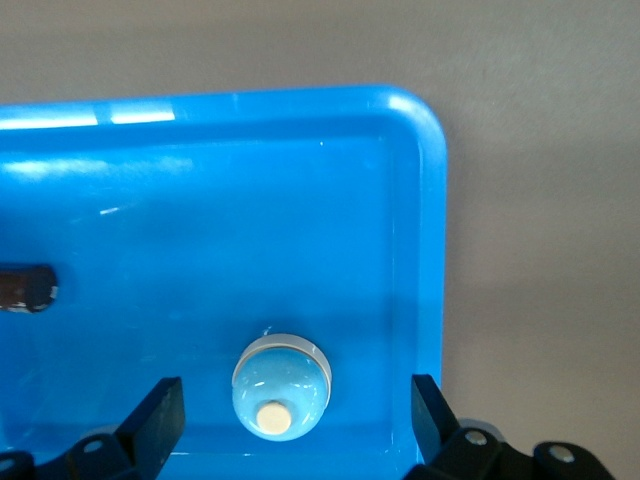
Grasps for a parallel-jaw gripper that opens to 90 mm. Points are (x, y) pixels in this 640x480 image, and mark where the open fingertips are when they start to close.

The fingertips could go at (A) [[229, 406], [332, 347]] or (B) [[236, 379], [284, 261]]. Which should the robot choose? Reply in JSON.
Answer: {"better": "A", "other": "finger_hits_object"}

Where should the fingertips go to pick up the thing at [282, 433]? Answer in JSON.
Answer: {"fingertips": [[219, 363], [347, 394]]}

